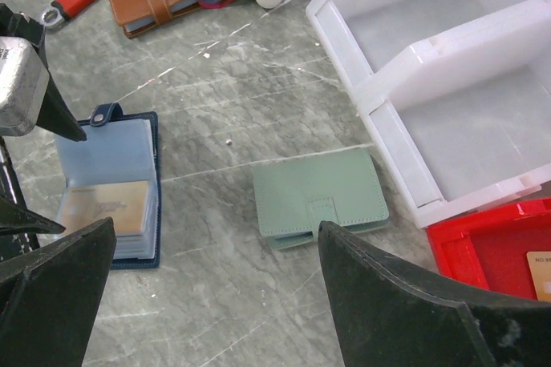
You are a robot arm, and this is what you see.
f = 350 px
- To swap the grey-green wallet seen at 317,188 and the brown wallet seen at 142,10, which way should someone at the camera slide the grey-green wallet seen at 317,188, right or left?
- Left.
- Which side of the grey-green wallet seen at 317,188, right or left in the camera view, faces away from the brown wallet seen at 142,10?
- Right.
- If the image were displayed upside down on a monitor, which of the grey-green wallet seen at 317,188 or the brown wallet seen at 142,10 would a viewer see further up the screen?
- The grey-green wallet.
